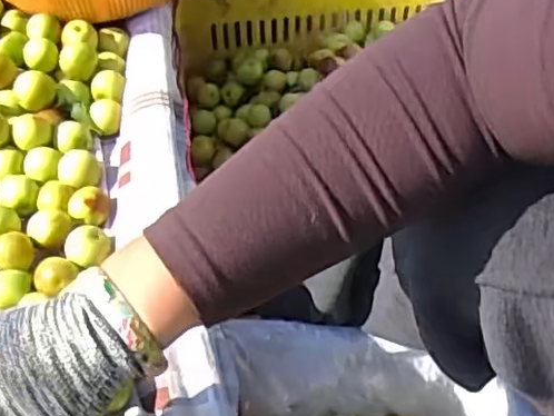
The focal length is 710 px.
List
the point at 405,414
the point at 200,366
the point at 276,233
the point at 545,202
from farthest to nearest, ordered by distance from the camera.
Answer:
1. the point at 405,414
2. the point at 200,366
3. the point at 545,202
4. the point at 276,233

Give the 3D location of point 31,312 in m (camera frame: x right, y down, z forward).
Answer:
(-0.114, 0.048, 0.324)

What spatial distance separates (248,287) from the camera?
0.340 meters

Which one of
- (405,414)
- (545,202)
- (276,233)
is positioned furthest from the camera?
(405,414)

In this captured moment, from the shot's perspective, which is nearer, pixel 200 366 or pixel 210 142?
pixel 200 366

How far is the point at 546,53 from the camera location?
0.289 metres

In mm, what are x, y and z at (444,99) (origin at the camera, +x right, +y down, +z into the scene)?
(77, -50, 331)

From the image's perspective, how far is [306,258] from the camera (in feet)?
1.144

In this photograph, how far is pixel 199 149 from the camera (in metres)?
0.876

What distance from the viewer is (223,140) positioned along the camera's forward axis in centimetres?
90.5

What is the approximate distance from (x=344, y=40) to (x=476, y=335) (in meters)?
0.534

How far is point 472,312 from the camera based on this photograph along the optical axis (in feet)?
1.537

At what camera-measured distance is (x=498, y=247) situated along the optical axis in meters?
0.395

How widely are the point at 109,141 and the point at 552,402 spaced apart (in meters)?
0.407

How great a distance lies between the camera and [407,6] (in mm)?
969

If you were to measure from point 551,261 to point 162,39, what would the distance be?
16.76 inches

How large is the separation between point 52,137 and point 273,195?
0.326 meters

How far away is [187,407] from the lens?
45.1 centimetres

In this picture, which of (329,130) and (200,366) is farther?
(200,366)

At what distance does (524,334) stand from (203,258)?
0.217 metres

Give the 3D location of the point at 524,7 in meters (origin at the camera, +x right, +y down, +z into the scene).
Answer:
(0.105, -0.086, 0.310)

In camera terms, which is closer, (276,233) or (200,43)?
(276,233)

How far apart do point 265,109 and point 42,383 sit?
622 mm
